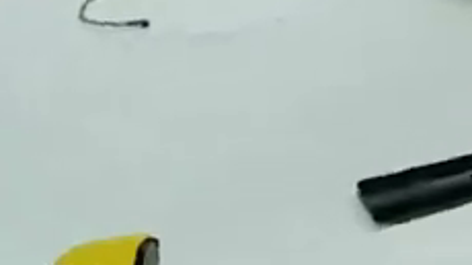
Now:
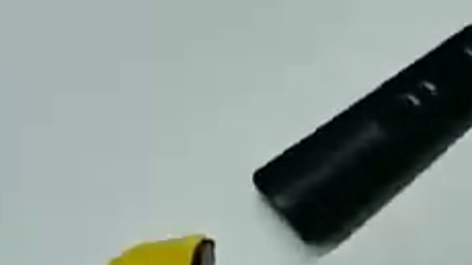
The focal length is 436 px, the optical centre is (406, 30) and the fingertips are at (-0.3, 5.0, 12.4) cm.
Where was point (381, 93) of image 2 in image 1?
[447, 163]
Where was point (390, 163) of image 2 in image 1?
[439, 196]
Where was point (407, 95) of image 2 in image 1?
[466, 173]
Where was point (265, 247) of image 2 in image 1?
[350, 220]
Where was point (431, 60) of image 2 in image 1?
out of view
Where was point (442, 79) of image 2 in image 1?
out of view
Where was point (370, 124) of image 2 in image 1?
[434, 174]
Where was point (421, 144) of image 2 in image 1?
[461, 193]
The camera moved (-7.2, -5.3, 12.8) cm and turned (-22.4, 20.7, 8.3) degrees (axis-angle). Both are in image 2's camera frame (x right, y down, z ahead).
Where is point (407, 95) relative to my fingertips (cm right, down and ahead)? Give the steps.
Match in image 1: (466, 173)
Lens distortion: too large to triangulate
Depth ≈ 19.7 cm
Right of the camera = (x - centre x) · depth / focal length = (407 - 406) · 19.7 / 436 = 0.0 cm
Down from the camera = (y - centre y) · depth / focal length = (95 - 30) · 19.7 / 436 = 2.9 cm
Offset = (right, down, depth) - fingertips = (0.0, 2.9, 19.7) - (-0.3, 5.0, 12.4) = (0.3, -2.1, 7.3) cm
Between the fingers? no
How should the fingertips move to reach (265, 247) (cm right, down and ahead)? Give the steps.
Match in image 1: (350, 220)
Lens distortion: significant, but it mostly cancels in the depth
Corrected for the turn = (350, 220) rotated by (22.4, -20.7, -8.3) degrees = (204, 65)
Shift in y = 65 - 247 = -182 px
Pixels from centre = 65 - 30 = 35 px
Depth = (focal length · move down - pixels from centre · move ahead) / shift = (436 · (-5.3) - 35 · 12.8) / (-182) = (-2310.8 - 448) / (-182) = -2758.8 / (-182) = 15.2 cm
Right of the camera ≈ -5.6 cm
Down from the camera ≈ 8.7 cm
Offset = (right, down, depth) - fingertips = (-5.6, 8.7, 15.2) - (-0.3, 5.0, 12.4) = (-5.3, 3.7, 2.8) cm
Between the fingers? no
